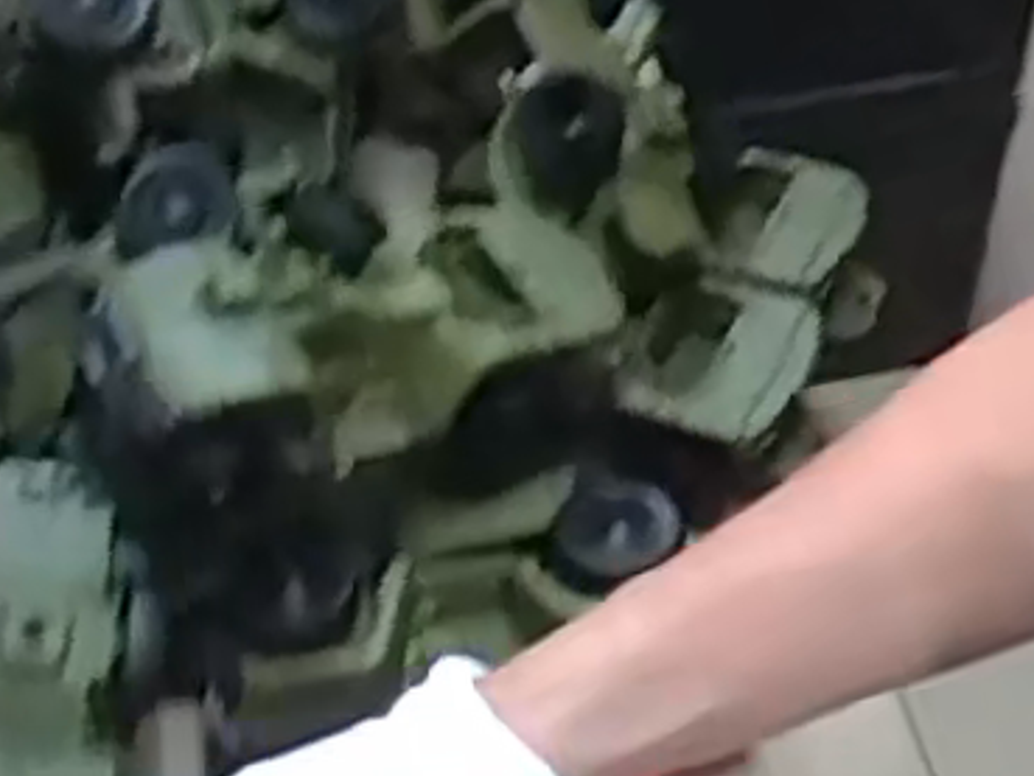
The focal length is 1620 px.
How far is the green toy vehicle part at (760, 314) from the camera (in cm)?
65.2
